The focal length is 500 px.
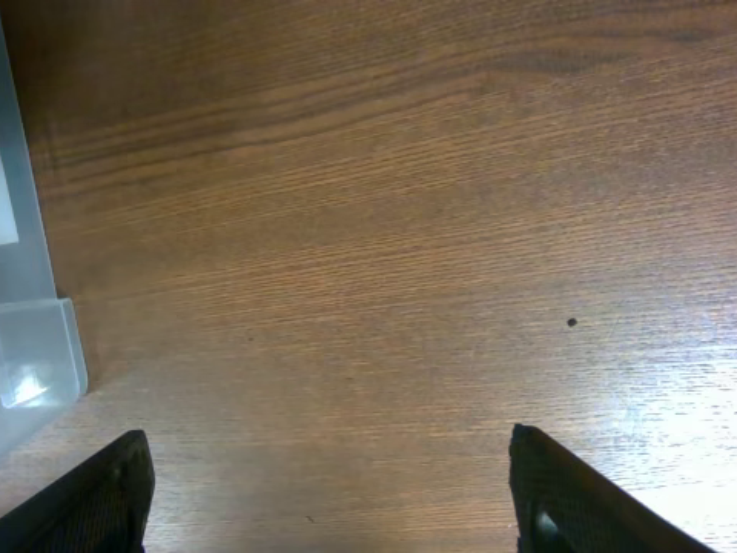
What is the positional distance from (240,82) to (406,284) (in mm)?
146

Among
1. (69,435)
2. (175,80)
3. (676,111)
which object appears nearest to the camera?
(676,111)

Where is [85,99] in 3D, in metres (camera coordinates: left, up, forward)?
(0.172, 0.108, 0.285)

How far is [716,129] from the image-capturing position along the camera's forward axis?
9.74 inches

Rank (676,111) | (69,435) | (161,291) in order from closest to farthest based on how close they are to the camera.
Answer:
(676,111) → (161,291) → (69,435)

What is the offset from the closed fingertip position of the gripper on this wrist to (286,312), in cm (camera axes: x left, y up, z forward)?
(3.9, 1.3, 19.7)

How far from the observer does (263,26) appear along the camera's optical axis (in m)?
0.265

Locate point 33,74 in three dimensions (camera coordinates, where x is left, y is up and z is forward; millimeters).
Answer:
(208, 125, 287)

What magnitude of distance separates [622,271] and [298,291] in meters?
0.170

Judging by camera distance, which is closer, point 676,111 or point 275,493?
point 676,111

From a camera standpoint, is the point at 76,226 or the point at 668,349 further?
the point at 76,226

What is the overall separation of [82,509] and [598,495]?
73 mm

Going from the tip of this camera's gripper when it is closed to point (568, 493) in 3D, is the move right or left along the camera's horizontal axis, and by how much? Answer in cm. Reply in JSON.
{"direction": "right", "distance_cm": 3.8}

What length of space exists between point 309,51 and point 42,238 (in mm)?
209

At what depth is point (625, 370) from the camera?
0.890ft

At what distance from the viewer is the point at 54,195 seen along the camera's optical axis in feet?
0.979

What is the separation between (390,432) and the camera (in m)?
0.295

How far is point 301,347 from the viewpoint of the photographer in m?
0.293

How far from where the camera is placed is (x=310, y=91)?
0.878ft

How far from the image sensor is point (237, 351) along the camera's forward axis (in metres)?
0.300

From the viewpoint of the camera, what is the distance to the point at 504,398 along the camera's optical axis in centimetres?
28.2

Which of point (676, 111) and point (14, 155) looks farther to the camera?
point (14, 155)

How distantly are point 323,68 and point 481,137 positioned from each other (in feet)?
0.299

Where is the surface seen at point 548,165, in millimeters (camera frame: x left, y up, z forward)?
(-90, 56, 259)

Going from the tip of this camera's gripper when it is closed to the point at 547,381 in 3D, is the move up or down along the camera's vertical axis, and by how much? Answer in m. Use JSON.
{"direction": "down", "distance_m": 0.022}

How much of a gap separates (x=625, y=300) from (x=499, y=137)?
0.343 ft

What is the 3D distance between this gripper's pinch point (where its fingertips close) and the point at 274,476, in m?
0.241
